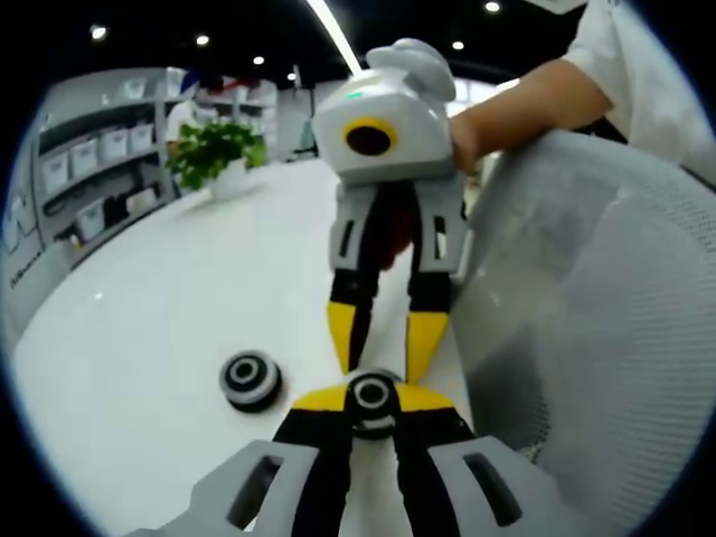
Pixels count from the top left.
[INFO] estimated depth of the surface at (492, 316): 191 mm.
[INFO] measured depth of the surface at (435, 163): 118 mm.
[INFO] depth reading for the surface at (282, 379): 148 mm.
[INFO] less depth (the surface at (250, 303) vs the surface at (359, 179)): The surface at (359, 179).
